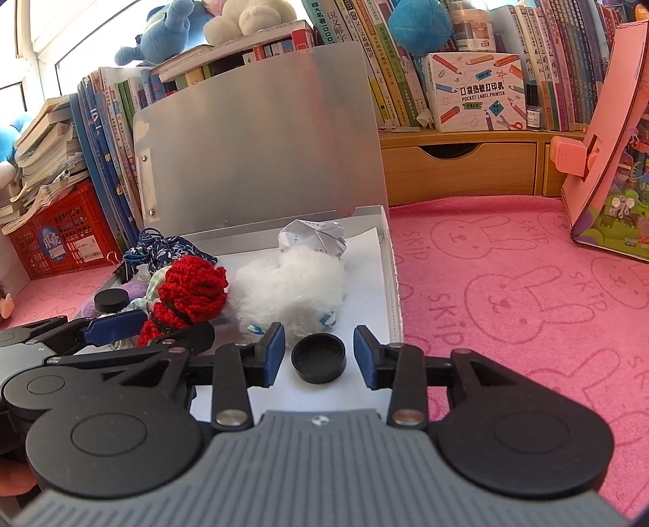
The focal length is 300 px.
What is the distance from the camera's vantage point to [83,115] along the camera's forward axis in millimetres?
297

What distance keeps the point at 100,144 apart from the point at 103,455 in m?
0.445

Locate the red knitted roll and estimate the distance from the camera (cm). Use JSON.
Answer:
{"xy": [187, 292], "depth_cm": 18.3}

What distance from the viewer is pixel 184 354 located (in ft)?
0.278

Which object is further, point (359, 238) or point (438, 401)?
point (359, 238)

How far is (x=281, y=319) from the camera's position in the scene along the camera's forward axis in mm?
182

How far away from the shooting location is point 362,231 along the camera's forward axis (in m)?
0.301

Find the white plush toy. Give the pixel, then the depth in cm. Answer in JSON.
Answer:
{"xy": [292, 284], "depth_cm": 19.2}

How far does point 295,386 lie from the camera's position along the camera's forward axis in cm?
17.0

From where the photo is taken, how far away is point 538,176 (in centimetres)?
29.4

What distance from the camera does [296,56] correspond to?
27.4cm

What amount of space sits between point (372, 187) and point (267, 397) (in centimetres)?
22.0

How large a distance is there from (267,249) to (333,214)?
0.262 ft

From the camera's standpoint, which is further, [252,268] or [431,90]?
[431,90]

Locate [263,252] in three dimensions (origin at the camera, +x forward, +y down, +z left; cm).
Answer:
(31.7, -0.6, 6.1)

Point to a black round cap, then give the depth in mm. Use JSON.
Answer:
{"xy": [319, 359], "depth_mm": 175}

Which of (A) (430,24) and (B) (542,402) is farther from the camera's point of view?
(A) (430,24)

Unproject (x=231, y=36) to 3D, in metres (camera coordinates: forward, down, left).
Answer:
(0.305, -0.290, 0.117)

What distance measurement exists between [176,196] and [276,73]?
7.53 inches

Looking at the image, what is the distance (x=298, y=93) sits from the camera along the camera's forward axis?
289mm
